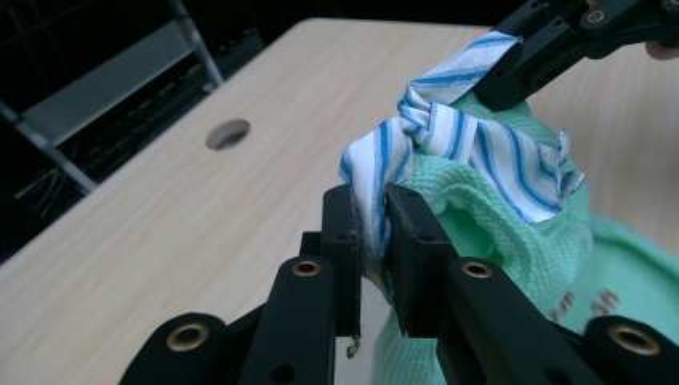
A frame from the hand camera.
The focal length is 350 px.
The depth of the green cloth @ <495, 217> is 116 mm.
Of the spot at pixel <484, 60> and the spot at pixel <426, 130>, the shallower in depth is the spot at pixel <426, 130>.
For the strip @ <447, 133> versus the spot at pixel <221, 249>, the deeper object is the spot at pixel <221, 249>.
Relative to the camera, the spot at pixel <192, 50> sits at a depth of 1617 mm.
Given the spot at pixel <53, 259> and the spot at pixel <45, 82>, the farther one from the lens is the spot at pixel <45, 82>.
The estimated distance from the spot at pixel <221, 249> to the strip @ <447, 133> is 205 mm.
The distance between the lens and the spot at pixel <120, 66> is 1413 mm.
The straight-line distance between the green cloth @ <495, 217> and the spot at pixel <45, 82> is 1809 mm.
